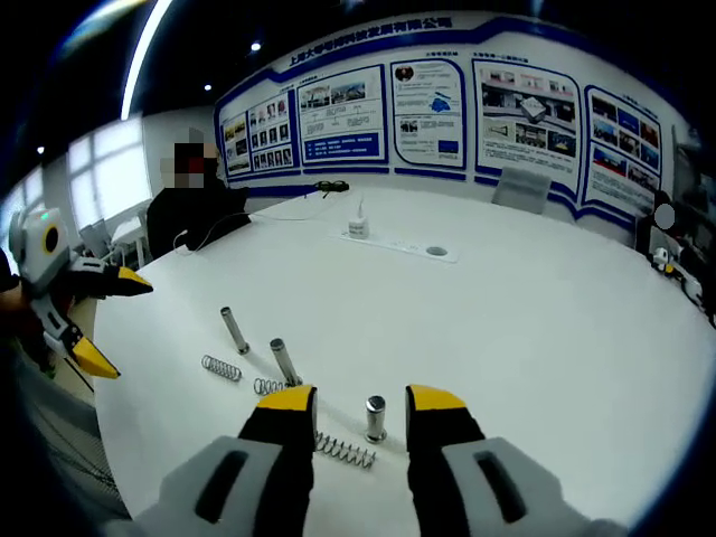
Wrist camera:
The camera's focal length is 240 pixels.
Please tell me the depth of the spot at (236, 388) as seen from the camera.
7.5 inches.

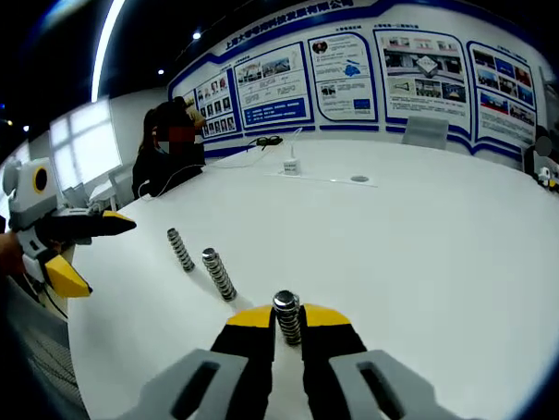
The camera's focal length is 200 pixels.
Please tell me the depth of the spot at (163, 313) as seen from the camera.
6.2 inches.

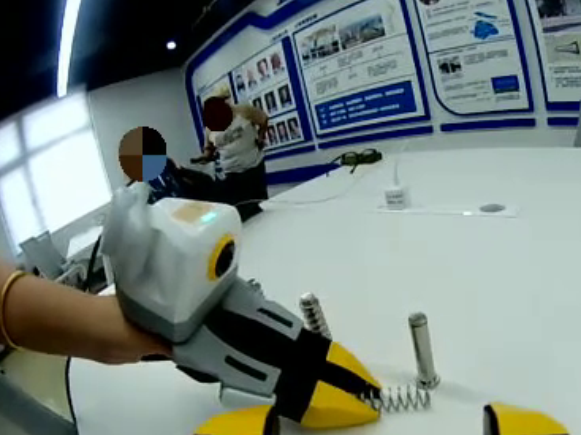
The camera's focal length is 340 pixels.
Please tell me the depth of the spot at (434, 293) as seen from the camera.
11.6 inches.

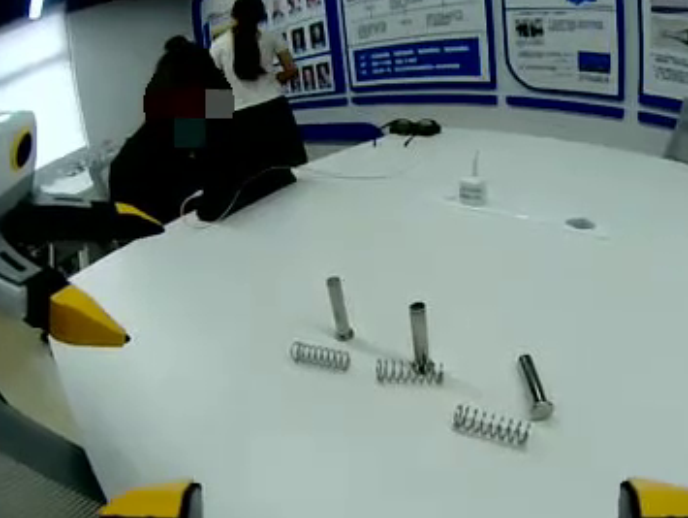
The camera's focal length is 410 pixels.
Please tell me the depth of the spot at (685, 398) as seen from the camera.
8.2 inches.

